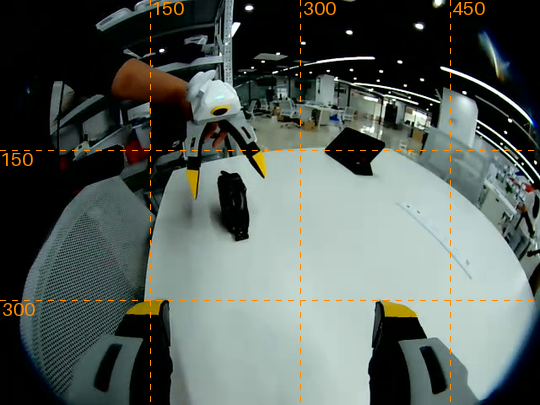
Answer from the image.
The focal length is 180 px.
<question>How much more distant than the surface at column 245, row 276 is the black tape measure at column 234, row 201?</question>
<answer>~4.7cm</answer>
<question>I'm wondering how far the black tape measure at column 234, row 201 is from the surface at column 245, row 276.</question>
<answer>~12.0cm</answer>
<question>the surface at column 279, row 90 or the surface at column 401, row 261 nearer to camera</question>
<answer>the surface at column 401, row 261</answer>
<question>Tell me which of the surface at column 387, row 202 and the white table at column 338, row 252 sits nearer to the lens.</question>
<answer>the white table at column 338, row 252</answer>
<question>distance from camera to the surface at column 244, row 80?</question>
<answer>~424.5cm</answer>
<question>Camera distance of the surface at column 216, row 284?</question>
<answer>~22.4cm</answer>
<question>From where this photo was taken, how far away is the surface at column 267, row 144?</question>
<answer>~308.7cm</answer>
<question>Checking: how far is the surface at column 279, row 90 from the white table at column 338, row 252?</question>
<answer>~581.1cm</answer>
